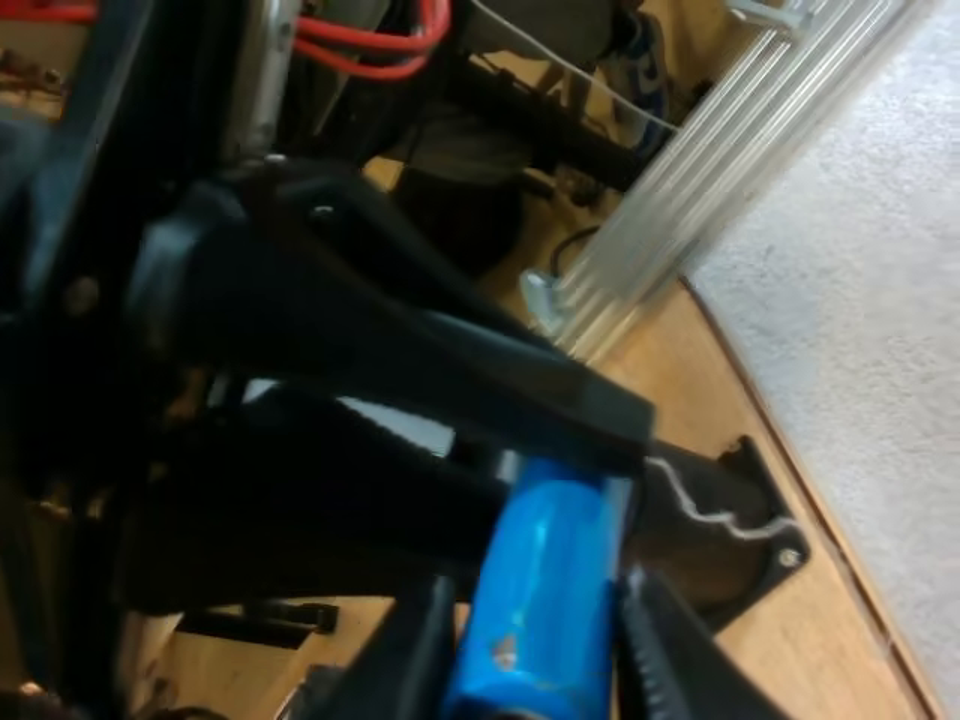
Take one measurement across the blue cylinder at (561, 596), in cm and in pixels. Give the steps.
True size ~ 1.5 cm
Opposite edges: (477, 587), (611, 602)
Size in the image = sqrt((611 - 477)**2 + (602 - 587)**2) = 135 px
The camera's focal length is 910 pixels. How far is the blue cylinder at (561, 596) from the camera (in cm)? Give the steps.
Distance = focal length * true size / size in the image = 910 * 1.5 / 135 = 10.1 cm
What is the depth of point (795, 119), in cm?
49.3
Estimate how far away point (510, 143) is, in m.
1.37
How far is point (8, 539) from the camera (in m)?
0.14
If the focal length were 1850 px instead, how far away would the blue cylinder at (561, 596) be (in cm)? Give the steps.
Distance = focal length * true size / size in the image = 1850 * 1.5 / 135 = 20.6 cm
